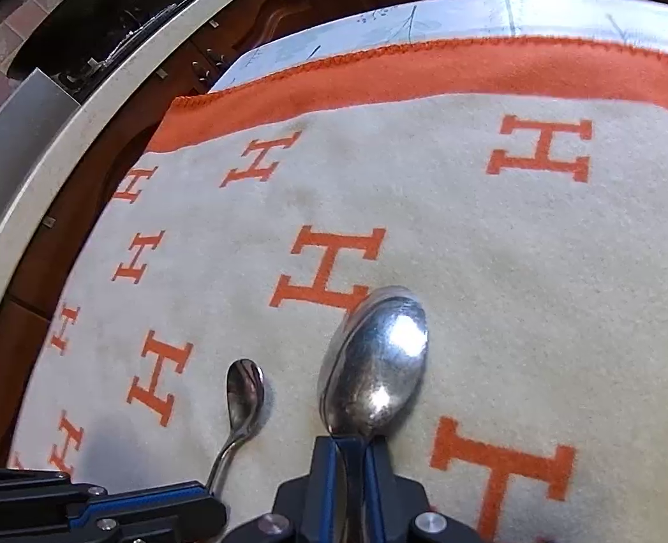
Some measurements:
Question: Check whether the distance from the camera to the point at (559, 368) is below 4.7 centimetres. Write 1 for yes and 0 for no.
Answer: 0

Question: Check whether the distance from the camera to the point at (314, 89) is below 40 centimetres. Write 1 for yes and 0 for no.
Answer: 1

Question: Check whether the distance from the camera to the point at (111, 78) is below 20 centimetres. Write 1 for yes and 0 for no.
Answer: 0

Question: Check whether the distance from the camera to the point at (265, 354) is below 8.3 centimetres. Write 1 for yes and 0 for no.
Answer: 0

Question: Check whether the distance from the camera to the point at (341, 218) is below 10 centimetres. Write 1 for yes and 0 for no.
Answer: 0

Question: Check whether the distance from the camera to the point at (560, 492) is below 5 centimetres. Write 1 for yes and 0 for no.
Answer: 0

